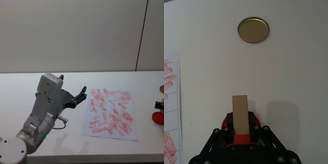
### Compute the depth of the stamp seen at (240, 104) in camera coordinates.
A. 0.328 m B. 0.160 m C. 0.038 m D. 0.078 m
B. 0.160 m

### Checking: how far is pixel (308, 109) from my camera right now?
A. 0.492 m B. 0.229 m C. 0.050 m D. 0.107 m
B. 0.229 m

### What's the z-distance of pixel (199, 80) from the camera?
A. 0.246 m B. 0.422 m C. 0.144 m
A. 0.246 m

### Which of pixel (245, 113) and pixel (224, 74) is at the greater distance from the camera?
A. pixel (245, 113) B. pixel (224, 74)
B. pixel (224, 74)

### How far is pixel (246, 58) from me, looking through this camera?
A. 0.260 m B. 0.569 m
A. 0.260 m

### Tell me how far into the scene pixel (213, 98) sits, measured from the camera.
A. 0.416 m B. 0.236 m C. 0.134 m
B. 0.236 m

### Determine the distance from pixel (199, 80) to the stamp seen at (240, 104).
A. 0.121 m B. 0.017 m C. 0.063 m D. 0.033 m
A. 0.121 m

